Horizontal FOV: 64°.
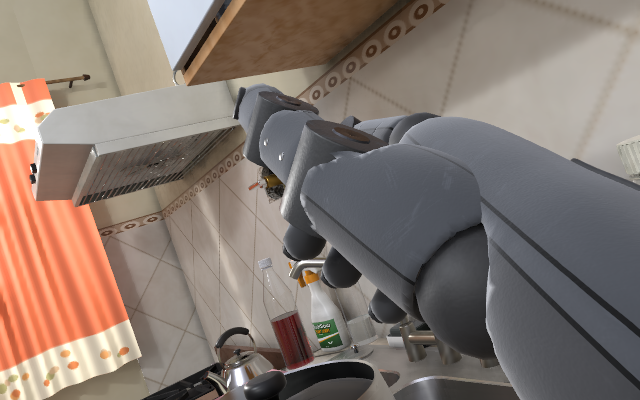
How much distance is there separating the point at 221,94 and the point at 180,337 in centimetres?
120.3

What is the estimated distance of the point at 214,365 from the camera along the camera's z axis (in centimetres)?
195.0

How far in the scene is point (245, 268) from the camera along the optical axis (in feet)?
5.398

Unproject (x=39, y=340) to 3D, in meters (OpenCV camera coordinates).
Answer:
(-0.995, 0.498, 1.815)

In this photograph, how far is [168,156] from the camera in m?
1.573

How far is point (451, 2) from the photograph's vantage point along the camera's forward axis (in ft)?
2.453

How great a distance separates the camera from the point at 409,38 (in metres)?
0.831

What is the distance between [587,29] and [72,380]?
6.314 feet

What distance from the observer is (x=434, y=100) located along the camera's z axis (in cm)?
82.4

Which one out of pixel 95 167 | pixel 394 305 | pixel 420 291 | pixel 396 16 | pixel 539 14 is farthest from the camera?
pixel 95 167

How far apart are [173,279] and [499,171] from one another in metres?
2.225

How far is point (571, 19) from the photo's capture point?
61.8cm

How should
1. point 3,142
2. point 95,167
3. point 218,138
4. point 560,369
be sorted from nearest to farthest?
point 560,369
point 95,167
point 218,138
point 3,142

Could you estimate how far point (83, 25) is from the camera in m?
2.234

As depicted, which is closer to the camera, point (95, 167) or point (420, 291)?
point (420, 291)

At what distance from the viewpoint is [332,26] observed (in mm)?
833

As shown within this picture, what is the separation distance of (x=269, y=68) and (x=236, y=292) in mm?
1030

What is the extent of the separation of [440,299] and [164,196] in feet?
7.110

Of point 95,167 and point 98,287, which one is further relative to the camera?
point 98,287

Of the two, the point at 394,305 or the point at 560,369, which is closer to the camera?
the point at 560,369

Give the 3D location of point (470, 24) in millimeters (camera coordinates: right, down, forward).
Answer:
(215, -251, 732)

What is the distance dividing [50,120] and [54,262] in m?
0.956

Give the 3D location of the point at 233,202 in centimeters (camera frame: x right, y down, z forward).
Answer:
(-26.7, 0.8, 157.9)
